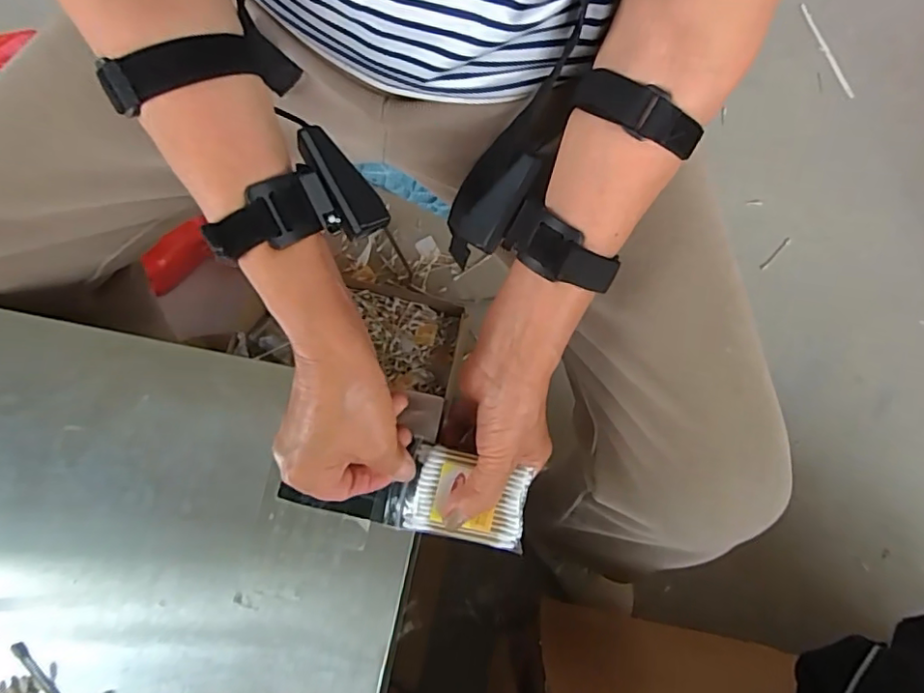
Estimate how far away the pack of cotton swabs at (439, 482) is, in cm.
39.9
